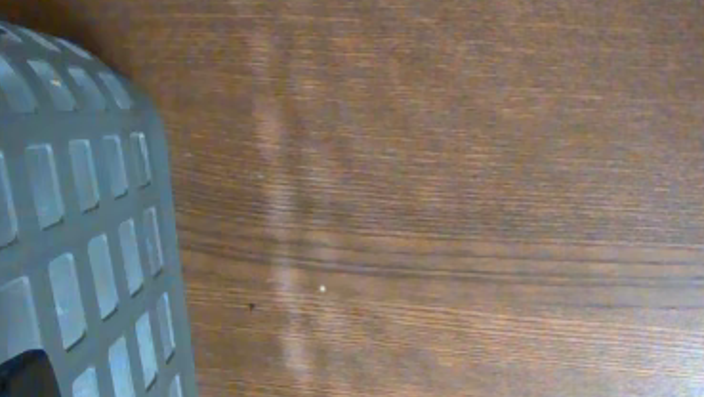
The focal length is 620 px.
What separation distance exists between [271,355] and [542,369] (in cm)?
13.2

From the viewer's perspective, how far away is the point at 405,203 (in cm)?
29.1

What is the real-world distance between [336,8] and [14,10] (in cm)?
16.2

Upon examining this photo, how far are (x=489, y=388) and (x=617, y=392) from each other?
0.194 ft

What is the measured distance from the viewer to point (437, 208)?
288 millimetres

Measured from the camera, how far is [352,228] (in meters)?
0.30

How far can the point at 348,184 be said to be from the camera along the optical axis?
0.29 metres

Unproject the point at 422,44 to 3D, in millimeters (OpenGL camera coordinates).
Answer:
(32, 69, -275)

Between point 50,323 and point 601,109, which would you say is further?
point 601,109

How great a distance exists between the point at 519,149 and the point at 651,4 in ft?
0.27

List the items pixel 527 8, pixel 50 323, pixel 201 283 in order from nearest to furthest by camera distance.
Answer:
pixel 50 323, pixel 527 8, pixel 201 283

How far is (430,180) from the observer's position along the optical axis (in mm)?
287

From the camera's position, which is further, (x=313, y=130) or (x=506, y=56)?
(x=313, y=130)

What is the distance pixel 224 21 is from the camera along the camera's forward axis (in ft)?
0.95

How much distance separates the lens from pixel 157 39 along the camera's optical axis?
296 mm

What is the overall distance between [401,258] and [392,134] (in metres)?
0.06

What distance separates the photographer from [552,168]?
0.906ft

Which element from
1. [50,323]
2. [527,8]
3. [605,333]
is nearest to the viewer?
[50,323]

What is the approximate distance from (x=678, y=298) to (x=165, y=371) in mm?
229

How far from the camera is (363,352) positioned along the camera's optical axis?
30.8 centimetres

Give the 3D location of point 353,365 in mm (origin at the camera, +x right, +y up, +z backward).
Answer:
(1, -82, -311)

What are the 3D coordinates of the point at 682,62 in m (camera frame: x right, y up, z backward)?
(0.142, 0.059, -0.258)

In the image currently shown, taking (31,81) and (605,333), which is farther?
(605,333)
